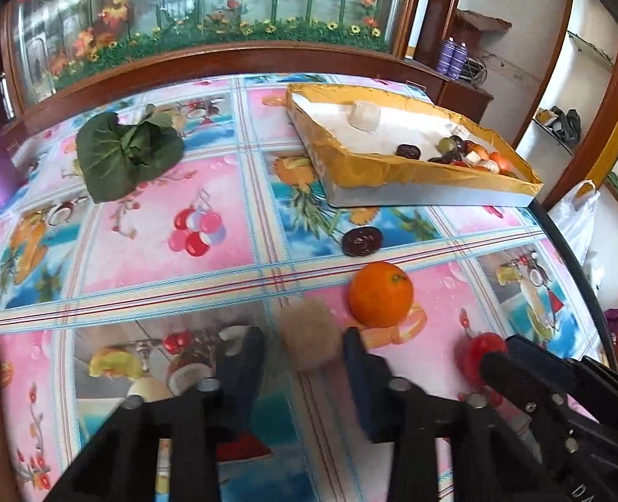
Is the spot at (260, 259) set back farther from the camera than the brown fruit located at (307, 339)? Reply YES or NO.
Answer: YES
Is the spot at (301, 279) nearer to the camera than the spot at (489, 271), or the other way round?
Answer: the spot at (301, 279)
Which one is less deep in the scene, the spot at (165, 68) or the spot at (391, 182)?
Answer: the spot at (391, 182)
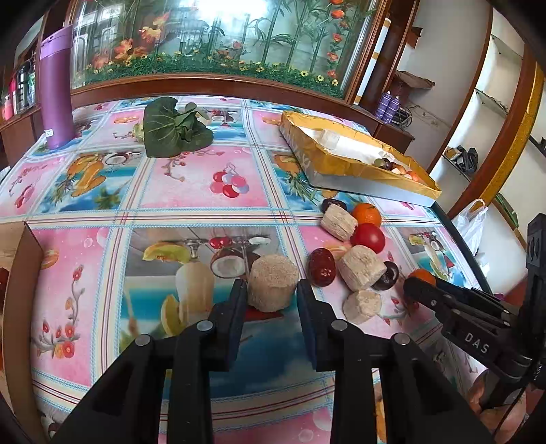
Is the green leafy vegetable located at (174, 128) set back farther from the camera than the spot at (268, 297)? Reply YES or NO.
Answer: YES
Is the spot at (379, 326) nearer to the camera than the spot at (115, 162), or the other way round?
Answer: the spot at (379, 326)
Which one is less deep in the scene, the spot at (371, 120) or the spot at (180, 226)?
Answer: the spot at (180, 226)
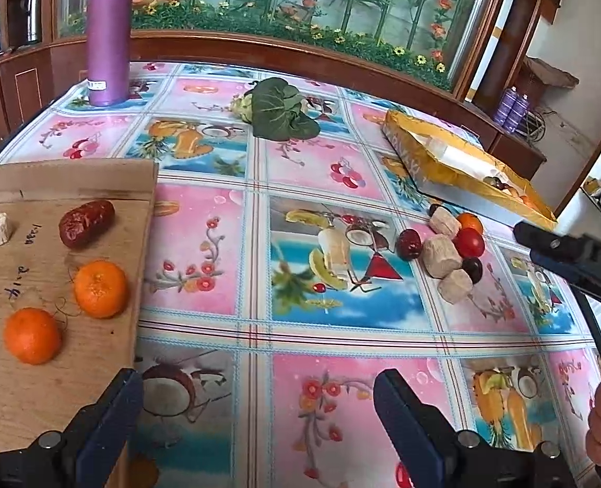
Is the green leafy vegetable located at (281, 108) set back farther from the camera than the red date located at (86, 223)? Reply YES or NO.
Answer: YES
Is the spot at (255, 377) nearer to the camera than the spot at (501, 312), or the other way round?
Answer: the spot at (255, 377)
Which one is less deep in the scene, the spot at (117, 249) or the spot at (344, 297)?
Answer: the spot at (117, 249)
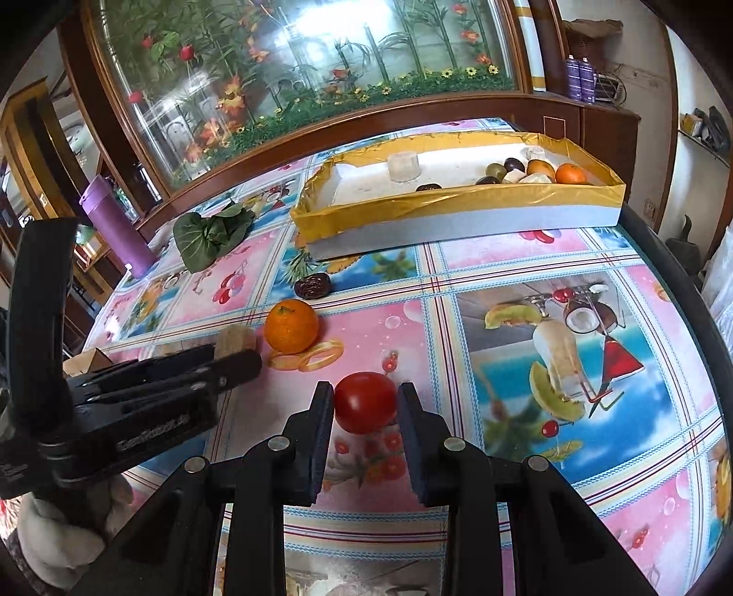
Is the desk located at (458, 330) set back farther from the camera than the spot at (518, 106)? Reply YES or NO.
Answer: NO
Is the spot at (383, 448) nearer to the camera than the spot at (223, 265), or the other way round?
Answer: the spot at (383, 448)
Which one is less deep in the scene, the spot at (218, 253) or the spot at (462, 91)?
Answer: the spot at (218, 253)
